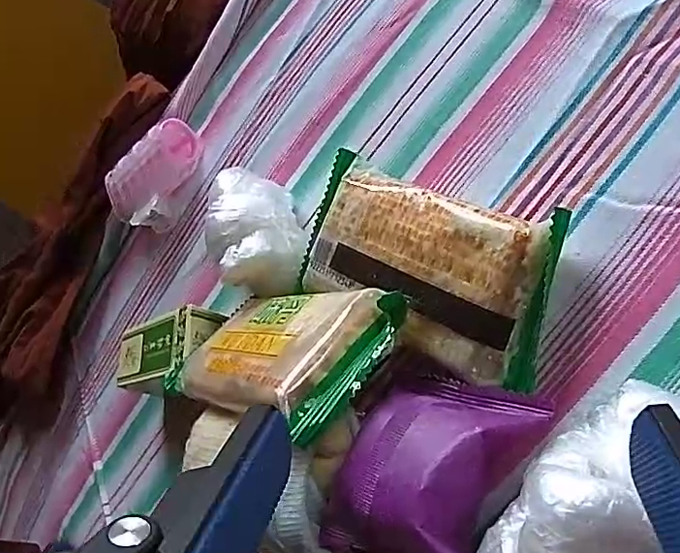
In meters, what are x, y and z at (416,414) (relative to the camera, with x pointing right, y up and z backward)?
(0.020, -0.038, -0.159)

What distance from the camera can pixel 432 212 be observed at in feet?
0.62

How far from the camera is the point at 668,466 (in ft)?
0.29

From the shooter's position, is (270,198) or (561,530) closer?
(561,530)

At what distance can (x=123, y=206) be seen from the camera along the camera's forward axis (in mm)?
367

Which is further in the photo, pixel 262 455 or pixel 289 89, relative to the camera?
pixel 289 89

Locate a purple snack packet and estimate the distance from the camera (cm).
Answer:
(432,469), 14.5 cm

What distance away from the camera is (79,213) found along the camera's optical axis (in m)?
0.41

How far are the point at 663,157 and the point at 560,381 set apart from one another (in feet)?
0.25

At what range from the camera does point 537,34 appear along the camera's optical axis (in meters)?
0.21

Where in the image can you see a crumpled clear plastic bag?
(573,527)

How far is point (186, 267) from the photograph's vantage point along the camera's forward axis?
33.8 cm

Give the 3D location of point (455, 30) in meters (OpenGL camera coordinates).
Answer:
(0.047, 0.107, -0.240)

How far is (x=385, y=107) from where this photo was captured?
257 millimetres

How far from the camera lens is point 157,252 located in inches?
14.60

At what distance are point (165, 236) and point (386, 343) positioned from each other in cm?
23.2

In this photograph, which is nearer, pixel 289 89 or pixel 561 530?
pixel 561 530

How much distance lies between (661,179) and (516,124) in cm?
6.2

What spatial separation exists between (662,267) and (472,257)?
0.06 m
